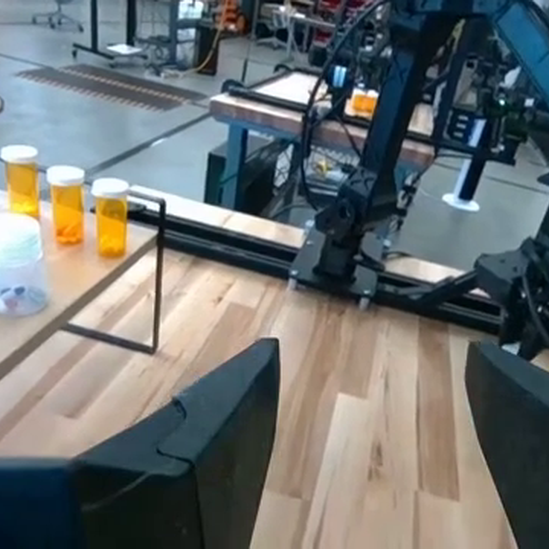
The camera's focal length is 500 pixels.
[request] L/R offset to the yellow medicine bottle near (64, 176) from the tips?
[reply] 23.0 cm to the left
[request] L/R offset to the cap near (112, 188) from the tips?
[reply] 19.2 cm to the left
[request] how far is the cap near (112, 188) in front of gripper along the direction its pointing
[reply] 29.9 cm
